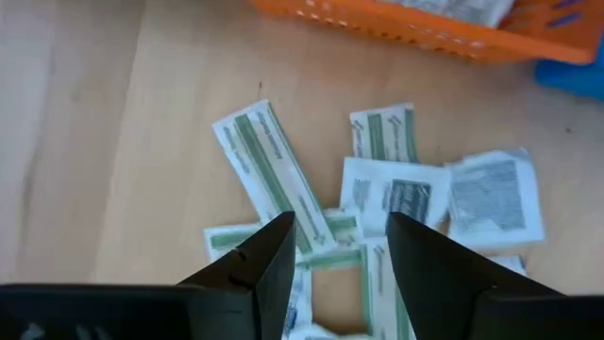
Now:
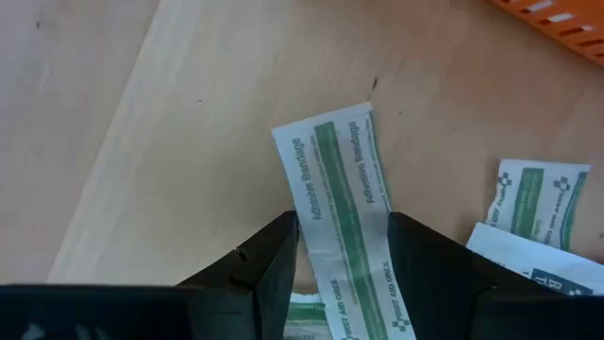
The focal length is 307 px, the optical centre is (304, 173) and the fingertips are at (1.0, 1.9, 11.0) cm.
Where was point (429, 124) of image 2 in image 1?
[302, 101]
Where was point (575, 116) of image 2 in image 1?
[390, 75]
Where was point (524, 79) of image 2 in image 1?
[350, 61]
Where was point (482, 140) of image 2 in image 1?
[335, 102]
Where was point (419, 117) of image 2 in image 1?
[295, 99]
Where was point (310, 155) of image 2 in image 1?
[237, 135]
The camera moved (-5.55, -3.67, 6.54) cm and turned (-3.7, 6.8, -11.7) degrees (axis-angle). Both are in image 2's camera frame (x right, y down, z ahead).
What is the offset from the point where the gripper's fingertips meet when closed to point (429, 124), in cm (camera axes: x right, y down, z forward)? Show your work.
Match in image 1: (302, 101)
Lens distortion: small
Corrected for the turn = (302, 101) rotated by (3.7, -6.8, 11.7) degrees = (282, 77)
Shift in x = 282 - 429 = -147 px
Pixels from centre = 282 - 304 = -22 px
Depth = (focal length * move right - pixels from centre * move ahead) / shift = (307 * (-5.55) - (-22) * 6.54) / (-147) = (-1703.85 - (-143.88)) / (-147) = -1559.97 / (-147) = 10.6 cm
Right of the camera = (x - centre x) * depth / focal length = (429 - 304) * 10.6 / 307 = 4.3 cm
Down from the camera = (y - centre y) * depth / focal length = (124 - 173) * 10.6 / 307 = -1.7 cm
Offset = (right, down, depth) - fingertips = (4.3, -1.7, 10.6) - (1.0, 1.9, 11.0) = (3.3, -3.6, -0.4) cm
Between the fingers? no
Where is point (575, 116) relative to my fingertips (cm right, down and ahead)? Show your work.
Match in image 1: (390, 75)
Lens distortion: small
Corrected for the turn = (390, 75) rotated by (3.7, -6.8, 11.7) degrees = (373, 72)
Shift in x = 373 - 575 = -202 px
Pixels from centre = 373 - 304 = 69 px
Depth = (focal length * move right - pixels from centre * move ahead) / shift = (307 * (-5.55) - 69 * 6.54) / (-202) = (-1703.85 - 451.26) / (-202) = -2155.11 / (-202) = 10.7 cm
Right of the camera = (x - centre x) * depth / focal length = (575 - 304) * 10.7 / 307 = 9.4 cm
Down from the camera = (y - centre y) * depth / focal length = (116 - 173) * 10.7 / 307 = -2.0 cm
Offset = (right, down, depth) - fingertips = (9.4, -2.0, 10.7) - (1.0, 1.9, 11.0) = (8.4, -3.9, -0.3) cm
Between the fingers? no
